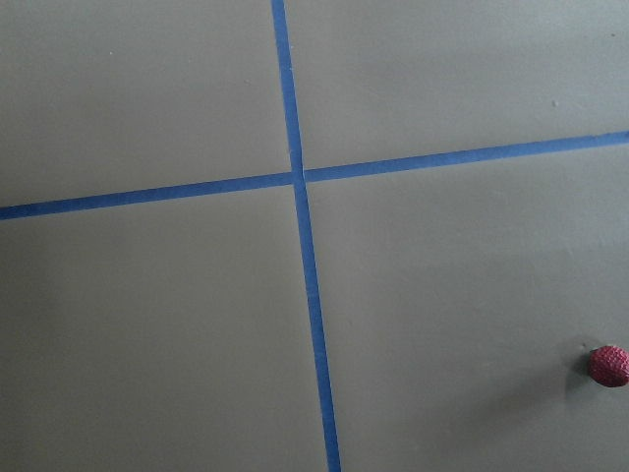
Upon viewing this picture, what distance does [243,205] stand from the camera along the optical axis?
35.2 cm

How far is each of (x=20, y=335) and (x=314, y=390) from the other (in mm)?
231

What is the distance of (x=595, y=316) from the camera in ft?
1.162

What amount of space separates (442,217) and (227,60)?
8.09 inches

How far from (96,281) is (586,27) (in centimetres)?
42.8

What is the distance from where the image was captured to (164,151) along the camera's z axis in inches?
13.84

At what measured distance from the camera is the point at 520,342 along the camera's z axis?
1.161 ft

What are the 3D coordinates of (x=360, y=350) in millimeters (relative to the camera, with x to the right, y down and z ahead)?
(35, 86, 353)

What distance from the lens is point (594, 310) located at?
1.162 ft

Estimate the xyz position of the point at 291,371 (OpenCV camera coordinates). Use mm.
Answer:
(-18, 102, 352)

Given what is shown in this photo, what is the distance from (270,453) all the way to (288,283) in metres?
0.131

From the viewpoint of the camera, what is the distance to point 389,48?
1.159ft

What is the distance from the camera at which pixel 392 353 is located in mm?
353

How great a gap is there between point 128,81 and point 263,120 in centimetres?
10.8

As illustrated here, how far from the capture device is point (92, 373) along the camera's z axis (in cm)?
35.1

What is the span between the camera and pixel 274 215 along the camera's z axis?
0.352 meters

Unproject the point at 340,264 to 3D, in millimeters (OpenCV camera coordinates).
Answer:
(20, 20, 353)

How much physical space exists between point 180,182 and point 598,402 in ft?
1.201
